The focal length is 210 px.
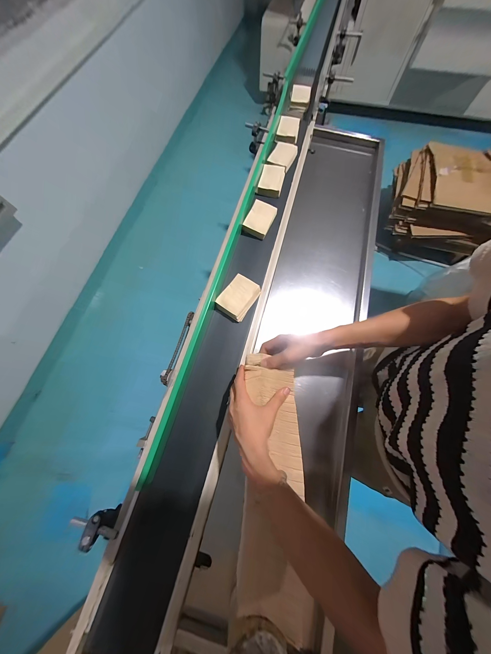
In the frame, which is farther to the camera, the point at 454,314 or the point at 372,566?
the point at 372,566

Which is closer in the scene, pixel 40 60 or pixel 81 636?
pixel 81 636

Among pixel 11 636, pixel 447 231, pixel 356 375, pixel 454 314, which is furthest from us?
pixel 447 231

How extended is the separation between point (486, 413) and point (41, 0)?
2058mm

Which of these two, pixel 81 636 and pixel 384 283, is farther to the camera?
pixel 384 283

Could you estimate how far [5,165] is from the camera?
91.7cm

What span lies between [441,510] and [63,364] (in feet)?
4.70

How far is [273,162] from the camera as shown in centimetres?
67.1

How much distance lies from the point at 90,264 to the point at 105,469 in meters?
1.11

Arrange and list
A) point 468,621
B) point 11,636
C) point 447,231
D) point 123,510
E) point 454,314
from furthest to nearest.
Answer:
point 447,231
point 11,636
point 123,510
point 454,314
point 468,621

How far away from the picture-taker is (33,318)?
101.5 centimetres

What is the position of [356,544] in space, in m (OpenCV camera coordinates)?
(0.377, 0.740, 0.710)

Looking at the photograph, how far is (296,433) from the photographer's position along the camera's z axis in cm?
38.5

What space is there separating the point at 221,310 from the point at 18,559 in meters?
1.49

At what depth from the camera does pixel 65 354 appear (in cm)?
108.4

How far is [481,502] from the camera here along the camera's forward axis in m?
0.18

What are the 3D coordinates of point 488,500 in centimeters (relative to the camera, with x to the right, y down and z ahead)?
(20.1, 14.3, 17.3)

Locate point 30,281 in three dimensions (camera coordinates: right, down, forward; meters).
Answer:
(-1.032, -0.219, 1.005)

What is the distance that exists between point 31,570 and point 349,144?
7.154ft

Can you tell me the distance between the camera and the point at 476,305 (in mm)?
283

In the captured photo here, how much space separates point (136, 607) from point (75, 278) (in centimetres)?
128.6

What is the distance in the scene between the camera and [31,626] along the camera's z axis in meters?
0.86

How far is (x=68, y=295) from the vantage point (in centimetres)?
110.2
